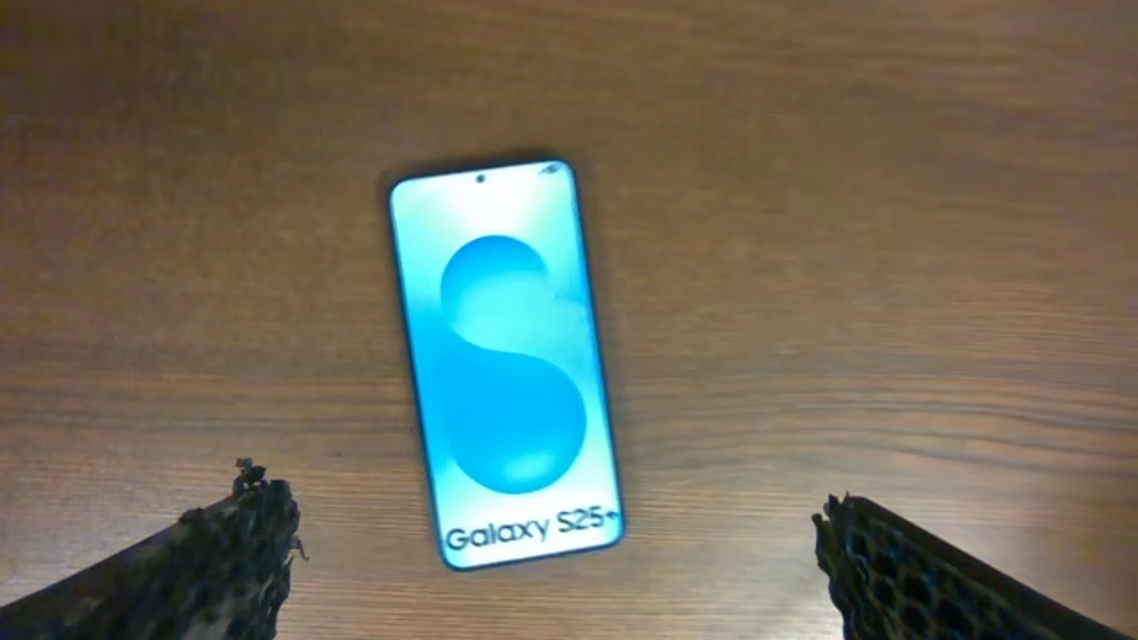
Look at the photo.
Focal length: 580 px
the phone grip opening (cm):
7.5
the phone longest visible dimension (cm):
15.8
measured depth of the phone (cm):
23.1
